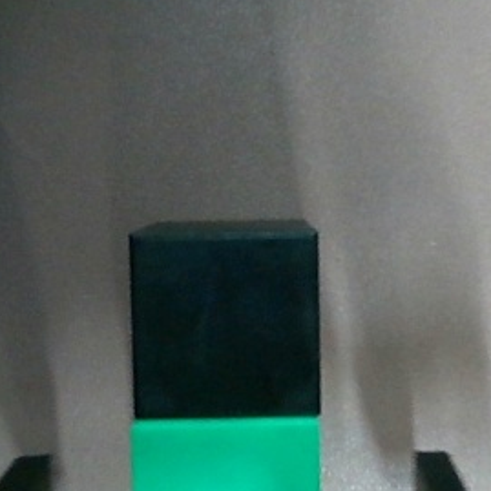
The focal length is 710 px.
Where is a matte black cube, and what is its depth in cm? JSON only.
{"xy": [225, 296], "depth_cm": 12.2}
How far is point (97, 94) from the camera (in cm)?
16.1
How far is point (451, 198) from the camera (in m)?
0.164
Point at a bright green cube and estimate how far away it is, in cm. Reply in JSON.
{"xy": [225, 488], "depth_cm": 12.3}
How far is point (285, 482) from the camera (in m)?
0.124
